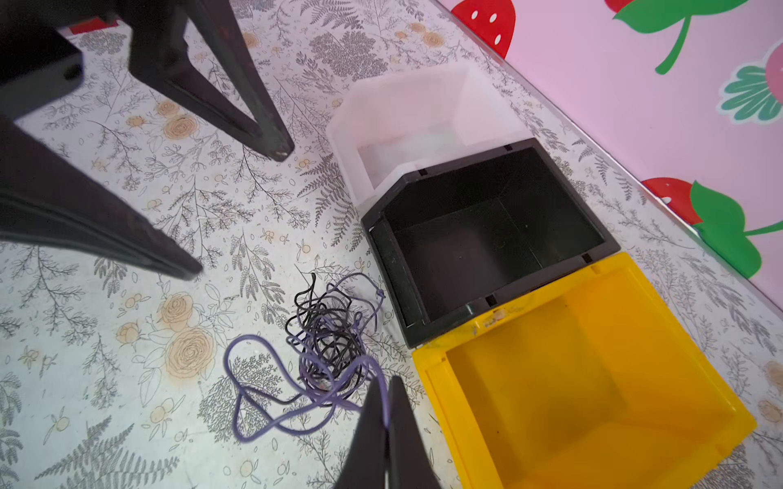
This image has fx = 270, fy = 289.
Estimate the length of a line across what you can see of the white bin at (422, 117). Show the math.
True size: about 18.5 cm
Edge pixels: (337, 159), (493, 86)
Apparent size = sqrt((493 - 337)^2 + (159 - 86)^2) = 172 px
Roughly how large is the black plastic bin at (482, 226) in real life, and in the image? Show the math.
True size: about 18.1 cm
Edge pixels: (382, 273), (570, 185)
Apparent size = sqrt((570 - 382)^2 + (273 - 185)^2) = 208 px
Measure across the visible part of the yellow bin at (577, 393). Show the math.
True size: about 18.2 cm
Edge pixels: (454, 461), (698, 349)
Apparent size = sqrt((698 - 454)^2 + (461 - 349)^2) = 268 px
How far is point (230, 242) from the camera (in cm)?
28.1
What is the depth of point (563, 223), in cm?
25.2
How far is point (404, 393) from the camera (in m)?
0.084
